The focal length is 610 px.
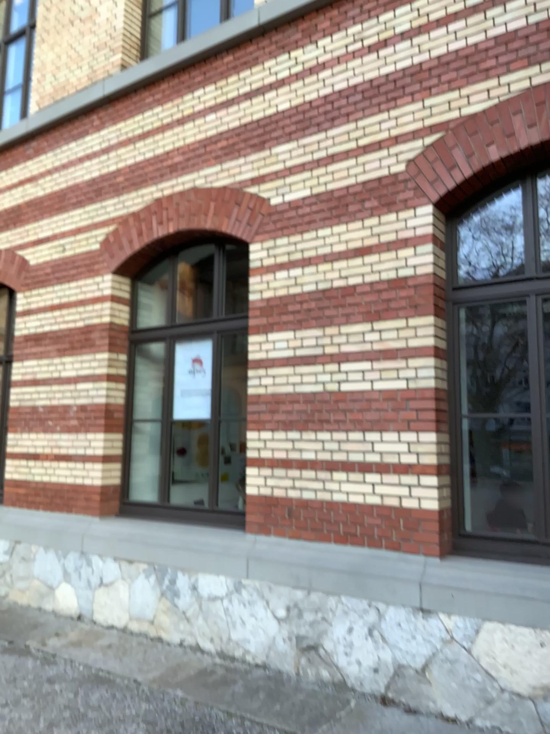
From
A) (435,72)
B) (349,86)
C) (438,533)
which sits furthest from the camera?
(349,86)

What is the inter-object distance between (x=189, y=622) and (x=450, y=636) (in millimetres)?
2150

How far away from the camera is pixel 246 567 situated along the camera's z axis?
15.0 feet

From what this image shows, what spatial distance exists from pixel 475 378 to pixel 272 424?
5.20 ft

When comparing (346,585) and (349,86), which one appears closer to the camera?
(346,585)

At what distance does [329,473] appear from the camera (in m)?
4.42

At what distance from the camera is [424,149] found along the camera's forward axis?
426 centimetres

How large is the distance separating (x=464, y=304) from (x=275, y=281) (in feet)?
4.85

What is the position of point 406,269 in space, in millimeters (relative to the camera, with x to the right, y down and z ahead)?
(920, -619, 4234)

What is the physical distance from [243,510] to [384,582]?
4.27 ft

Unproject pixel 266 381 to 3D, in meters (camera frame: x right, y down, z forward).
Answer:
(-0.06, 0.18, 4.82)

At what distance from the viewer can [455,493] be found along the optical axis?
4.07m

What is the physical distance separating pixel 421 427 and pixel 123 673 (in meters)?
2.60

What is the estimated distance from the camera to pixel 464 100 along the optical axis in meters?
4.14

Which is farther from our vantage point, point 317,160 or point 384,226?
point 317,160

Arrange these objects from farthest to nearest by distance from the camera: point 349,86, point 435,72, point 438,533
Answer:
point 349,86
point 435,72
point 438,533

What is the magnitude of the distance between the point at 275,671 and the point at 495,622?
149cm

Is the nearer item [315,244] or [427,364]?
[427,364]

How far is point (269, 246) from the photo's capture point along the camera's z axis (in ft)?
16.3

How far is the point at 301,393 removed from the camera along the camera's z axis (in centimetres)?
462

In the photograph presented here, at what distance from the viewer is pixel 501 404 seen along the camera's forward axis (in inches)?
166

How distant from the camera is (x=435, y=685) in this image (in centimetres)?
371

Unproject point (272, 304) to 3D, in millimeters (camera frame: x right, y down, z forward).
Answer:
(-14, -439, 4875)
